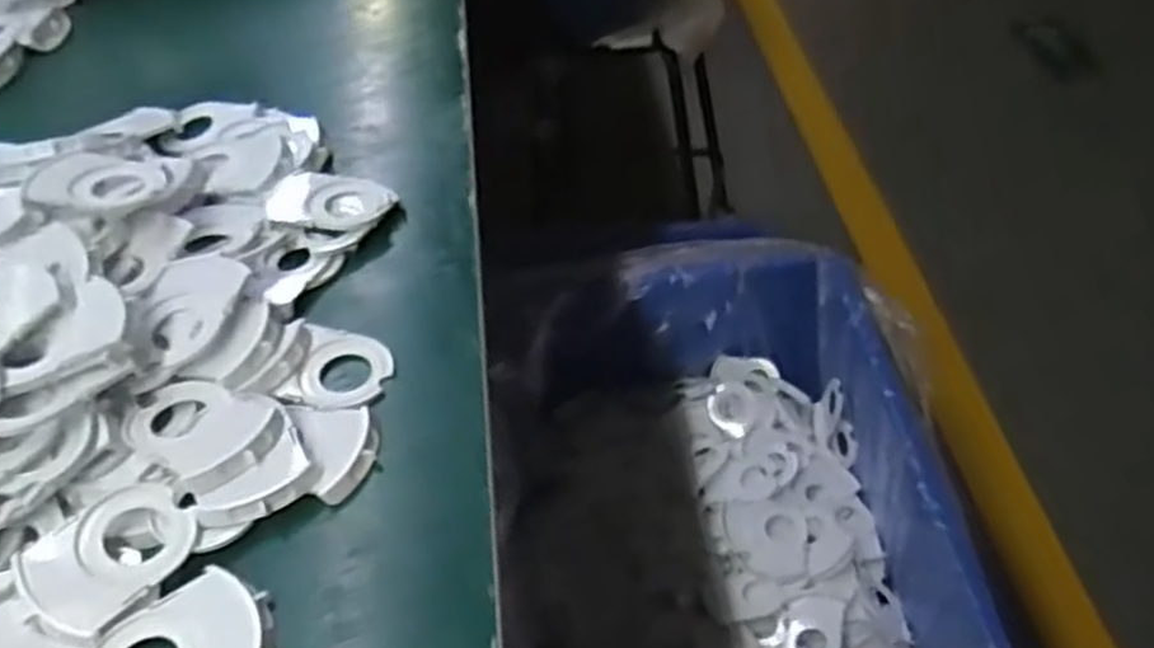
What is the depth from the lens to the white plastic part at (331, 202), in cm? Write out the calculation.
Edges: (268, 194), (392, 210)
Physical span across the view ≈ 8.2 cm
Apparent span = sqrt((392 - 268)^2 + (210 - 194)^2) = 125 px
Focal length ≈ 880 px
Depth = focal length * physical span / apparent span = 880 * 8.2 / 125 = 57.7 cm
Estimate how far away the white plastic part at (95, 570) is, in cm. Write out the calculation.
Edges: (33, 611), (178, 499)
Physical span across the view ≈ 8.7 cm
Apparent span = sqrt((178 - 33)^2 + (611 - 499)^2) = 183 px
Depth = focal length * physical span / apparent span = 880 * 8.7 / 183 = 41.8 cm
